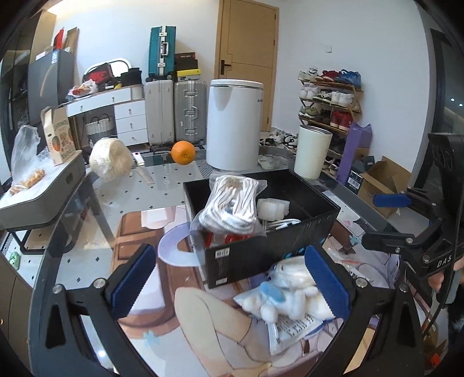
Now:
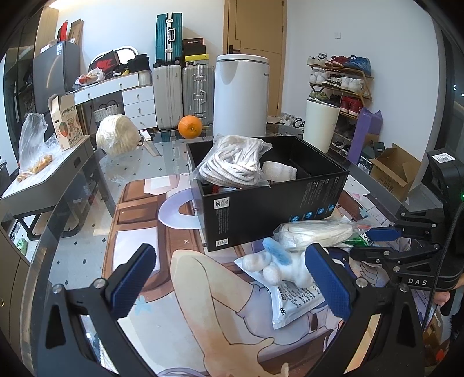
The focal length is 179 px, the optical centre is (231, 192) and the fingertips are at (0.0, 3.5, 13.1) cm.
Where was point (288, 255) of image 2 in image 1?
[282, 294]
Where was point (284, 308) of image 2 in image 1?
[280, 338]
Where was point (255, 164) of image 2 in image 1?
[252, 215]
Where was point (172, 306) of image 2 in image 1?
[180, 339]
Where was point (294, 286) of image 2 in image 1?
[288, 318]
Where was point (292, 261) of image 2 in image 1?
[286, 298]
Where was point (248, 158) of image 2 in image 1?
[245, 208]
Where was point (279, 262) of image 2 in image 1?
[275, 300]
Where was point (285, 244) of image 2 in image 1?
[279, 284]
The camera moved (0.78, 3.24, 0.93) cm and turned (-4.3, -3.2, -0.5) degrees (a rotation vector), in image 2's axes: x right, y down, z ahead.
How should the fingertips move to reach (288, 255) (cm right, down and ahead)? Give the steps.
Same point in image 1: (282, 294)
Lens distortion: too large to triangulate
Estimated depth ≈ 13.4 cm
Right of the camera ≈ 4.7 cm
Down from the camera ≈ 5.1 cm
From the fingertips = (right, down, depth) - fingertips = (4.7, 5.1, 13.4) - (0.0, 3.5, 13.1) = (4.7, 1.6, 0.3) cm
Is that point where the fingertips would close? maybe
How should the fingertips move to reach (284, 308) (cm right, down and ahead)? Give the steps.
Same point in image 1: (280, 338)
Lens distortion: too large to triangulate
Estimated depth ≈ 11.6 cm
Right of the camera ≈ 4.3 cm
Down from the camera ≈ 9.2 cm
From the fingertips = (right, down, depth) - fingertips = (4.3, 9.2, 11.6) - (0.0, 3.5, 13.1) = (4.3, 5.7, -1.5) cm
Is that point where the fingertips would close? no
